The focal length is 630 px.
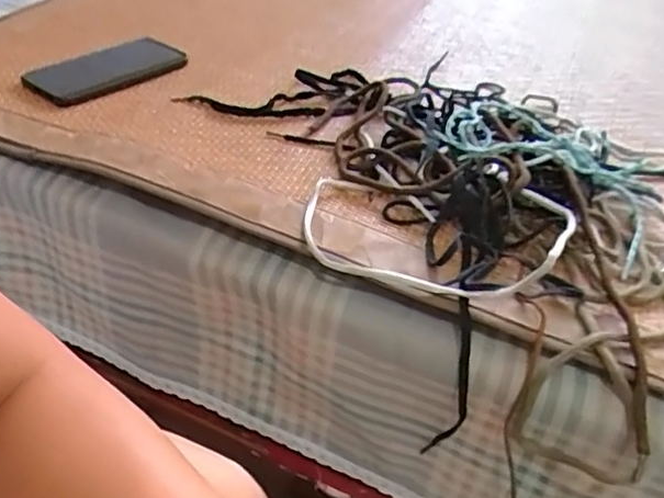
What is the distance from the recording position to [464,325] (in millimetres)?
434

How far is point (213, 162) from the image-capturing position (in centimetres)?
53.3

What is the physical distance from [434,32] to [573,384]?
0.54m

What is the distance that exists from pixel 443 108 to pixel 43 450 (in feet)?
1.68

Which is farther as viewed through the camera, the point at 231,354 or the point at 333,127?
the point at 333,127

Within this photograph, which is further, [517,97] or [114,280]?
[517,97]

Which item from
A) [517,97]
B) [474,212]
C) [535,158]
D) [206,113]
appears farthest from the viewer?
[517,97]

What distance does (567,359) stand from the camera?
16.18 inches

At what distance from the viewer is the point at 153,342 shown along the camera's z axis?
1.833 ft

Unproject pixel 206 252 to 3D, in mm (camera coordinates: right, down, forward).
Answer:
(-95, 3, 473)

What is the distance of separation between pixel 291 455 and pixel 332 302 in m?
0.18

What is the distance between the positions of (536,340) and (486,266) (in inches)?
2.57

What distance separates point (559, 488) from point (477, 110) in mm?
335

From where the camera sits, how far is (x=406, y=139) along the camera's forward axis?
0.56 meters

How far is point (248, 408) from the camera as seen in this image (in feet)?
1.81

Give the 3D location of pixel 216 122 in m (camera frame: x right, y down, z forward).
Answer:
(-0.109, -0.120, 0.588)

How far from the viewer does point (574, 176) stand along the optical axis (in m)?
0.52

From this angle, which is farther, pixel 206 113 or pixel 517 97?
pixel 517 97

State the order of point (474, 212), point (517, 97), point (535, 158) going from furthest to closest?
point (517, 97) → point (535, 158) → point (474, 212)

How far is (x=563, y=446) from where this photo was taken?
1.378 feet

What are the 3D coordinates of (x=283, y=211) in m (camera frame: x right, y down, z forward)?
(-0.038, -0.029, 0.486)

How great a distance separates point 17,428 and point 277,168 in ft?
1.06

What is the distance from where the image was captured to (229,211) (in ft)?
1.56
